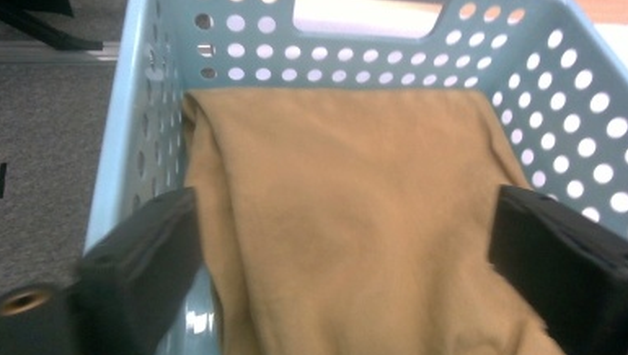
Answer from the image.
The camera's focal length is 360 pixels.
Question: Estimate the camera's range to point column 165, row 88.
Answer: 149 mm.

Question: Depth ordering question: the cloth at column 348, row 189 in front of point column 517, row 26 relative to the camera? (Y/N)
Answer: Y.

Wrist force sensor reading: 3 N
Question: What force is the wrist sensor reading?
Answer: The wrist force sensor reads 3 N.

Question: Which is nearer to the camera, would you say: point column 532, row 54 or point column 601, row 262?
Answer: Point column 601, row 262.

Question: At what distance from the camera does point column 217, row 308 appear?
Answer: 144 mm.

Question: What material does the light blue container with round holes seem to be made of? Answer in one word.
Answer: Plastic

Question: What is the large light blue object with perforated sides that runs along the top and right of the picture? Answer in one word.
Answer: Basket

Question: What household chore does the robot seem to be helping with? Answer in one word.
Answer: Laundry

